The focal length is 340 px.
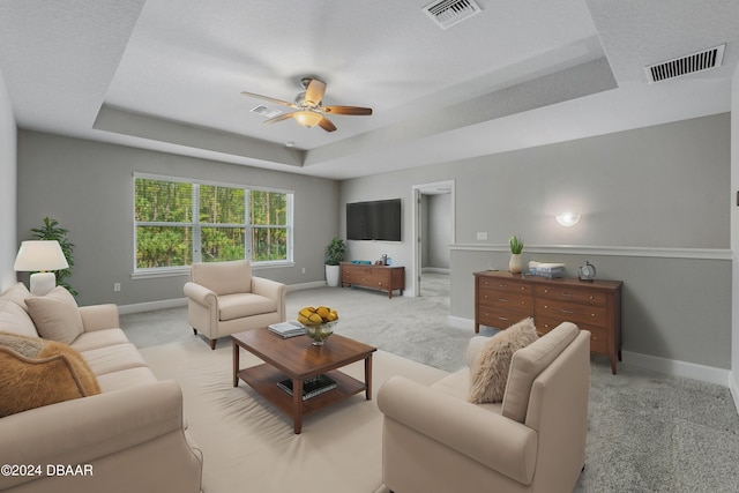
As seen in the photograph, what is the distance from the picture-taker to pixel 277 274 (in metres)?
6.93

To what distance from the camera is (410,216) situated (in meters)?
6.52

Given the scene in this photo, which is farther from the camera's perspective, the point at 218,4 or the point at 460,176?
the point at 460,176

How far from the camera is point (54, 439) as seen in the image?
1085 mm

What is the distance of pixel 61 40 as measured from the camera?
2.25m

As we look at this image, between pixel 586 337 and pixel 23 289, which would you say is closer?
pixel 586 337

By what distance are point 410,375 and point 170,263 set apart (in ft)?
15.0

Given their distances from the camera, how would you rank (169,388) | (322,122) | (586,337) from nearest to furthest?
1. (169,388)
2. (586,337)
3. (322,122)

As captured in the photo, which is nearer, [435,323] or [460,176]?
[435,323]

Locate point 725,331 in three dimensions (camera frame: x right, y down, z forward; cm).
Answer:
(303, 73, 292)

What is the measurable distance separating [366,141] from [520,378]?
174 inches

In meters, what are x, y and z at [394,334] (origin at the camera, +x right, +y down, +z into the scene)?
(0.30, 1.06, 4.15)

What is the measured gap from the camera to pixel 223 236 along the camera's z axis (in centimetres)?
621

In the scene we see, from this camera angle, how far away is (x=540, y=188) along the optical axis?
4.53 m

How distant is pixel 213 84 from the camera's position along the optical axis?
11.6 feet

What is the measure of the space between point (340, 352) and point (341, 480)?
0.81 meters

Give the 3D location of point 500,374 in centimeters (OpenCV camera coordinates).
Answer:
(56, 55, 148)

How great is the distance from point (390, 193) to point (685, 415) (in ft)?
17.3

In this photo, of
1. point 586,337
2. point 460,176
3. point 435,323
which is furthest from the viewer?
point 460,176

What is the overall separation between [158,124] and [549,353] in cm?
529

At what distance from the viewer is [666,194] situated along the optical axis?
3.59 m

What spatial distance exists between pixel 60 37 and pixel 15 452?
2.48 m

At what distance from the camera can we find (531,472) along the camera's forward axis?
1164mm
